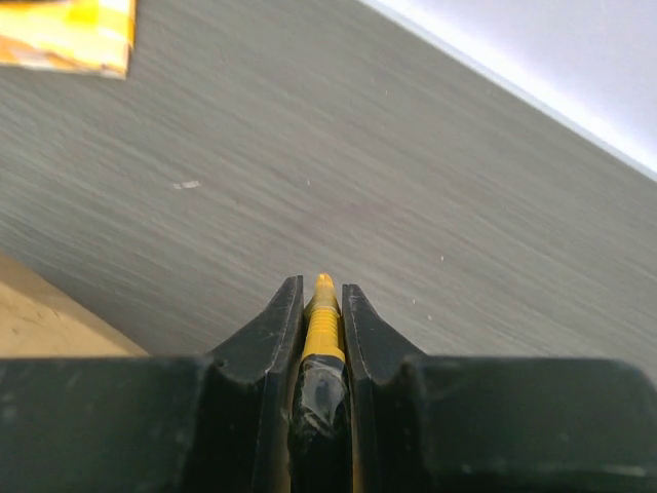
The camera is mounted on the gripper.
From the camera's point of view, is point 27,142 more than 20 inches away? True or false?
false
Ranking point 156,79 and point 126,353 by distance from the camera, which comes out farther? Answer in a sentence.
The more distant is point 156,79.
Point 330,104 or point 15,235: which one is farther away from the camera? Answer in a sentence.
Point 330,104 is more distant.
the depth at point 417,320? [inches] Tell me briefly.
Maybe 14.9 inches.
Estimate the distance that separates point 126,353 and point 417,320. [inches] Tell me briefly.
Best guess: 11.0 inches.
Tell me the distance from the viewpoint to point 478,180. [inches] Tell me briefly.
Roughly 17.9 inches.
Measure the straight-line distance from point 156,79 to point 330,104. [inches] Tell me briefly.
Straight line: 6.9 inches.
Estimate the true distance between point 478,180 and point 27,142. [inches] Answer in a sentence.
That's roughly 17.3 inches.
